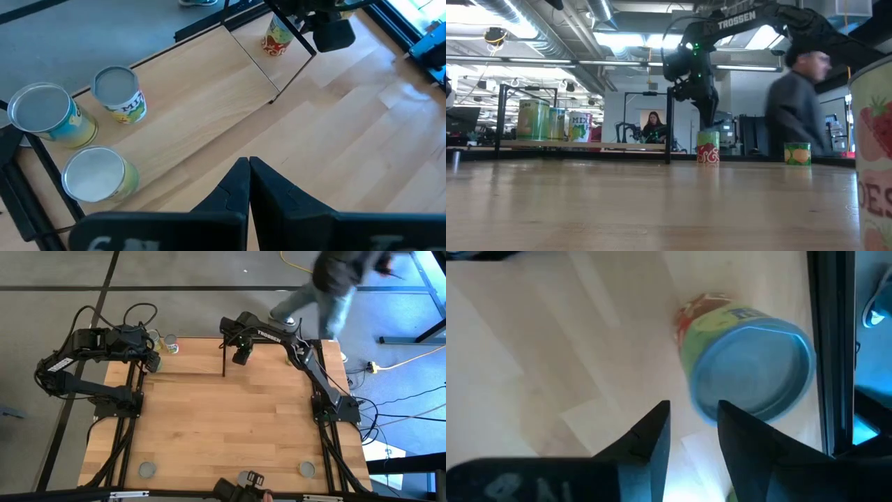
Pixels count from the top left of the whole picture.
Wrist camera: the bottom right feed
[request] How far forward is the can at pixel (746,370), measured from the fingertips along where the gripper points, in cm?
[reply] 2.3 cm
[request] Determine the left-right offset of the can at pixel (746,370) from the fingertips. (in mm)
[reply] 32 mm to the right
